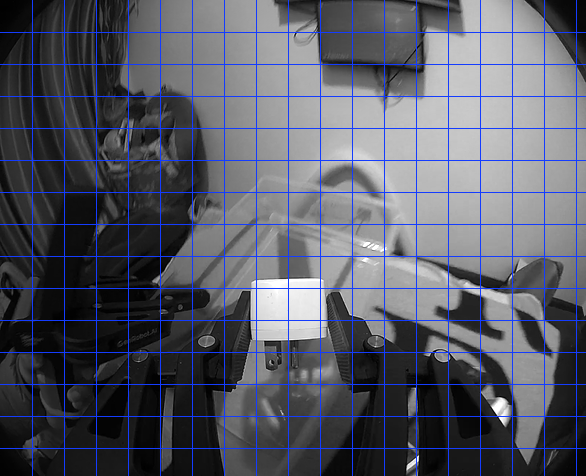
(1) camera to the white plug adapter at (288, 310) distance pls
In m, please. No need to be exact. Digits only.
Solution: 0.10
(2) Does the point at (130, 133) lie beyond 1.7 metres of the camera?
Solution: No
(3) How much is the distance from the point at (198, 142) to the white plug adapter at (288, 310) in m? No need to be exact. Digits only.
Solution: 1.45
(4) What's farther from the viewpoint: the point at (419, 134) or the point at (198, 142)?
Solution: point at (198, 142)
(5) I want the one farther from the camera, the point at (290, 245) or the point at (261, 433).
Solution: point at (290, 245)
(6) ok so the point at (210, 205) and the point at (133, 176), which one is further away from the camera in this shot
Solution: point at (210, 205)
